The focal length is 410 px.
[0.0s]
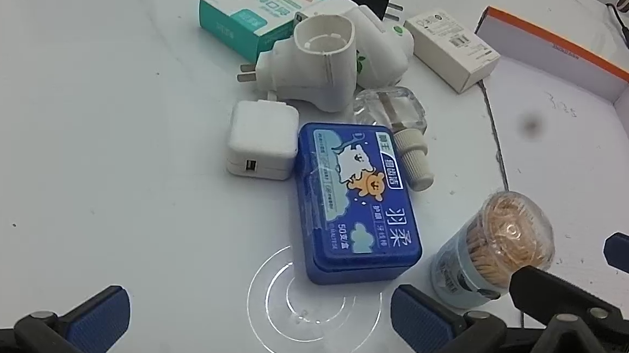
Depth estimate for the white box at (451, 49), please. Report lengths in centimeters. 28.7 centimeters.
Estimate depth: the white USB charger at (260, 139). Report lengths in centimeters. 22.3 centimeters.
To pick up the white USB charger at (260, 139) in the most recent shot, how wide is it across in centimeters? 3.8 centimeters.
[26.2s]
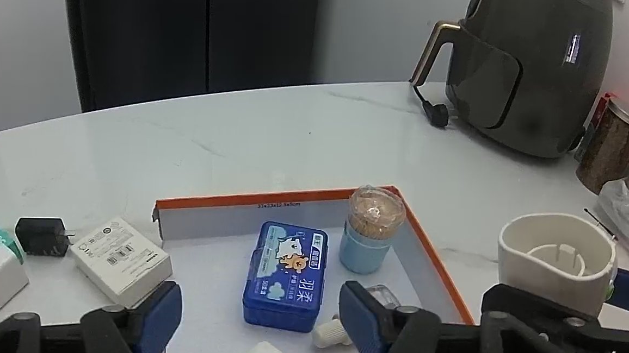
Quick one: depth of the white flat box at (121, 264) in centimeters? 30.7 centimeters.
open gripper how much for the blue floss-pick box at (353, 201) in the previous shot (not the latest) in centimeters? 6.0 centimeters.
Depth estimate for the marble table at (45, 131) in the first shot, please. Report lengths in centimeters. 24.6 centimeters.
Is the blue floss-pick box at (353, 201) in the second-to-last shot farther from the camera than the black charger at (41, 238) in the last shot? No.
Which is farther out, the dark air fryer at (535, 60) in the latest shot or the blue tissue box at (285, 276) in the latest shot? The dark air fryer.
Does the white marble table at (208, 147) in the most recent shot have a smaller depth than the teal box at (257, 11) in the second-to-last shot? No.
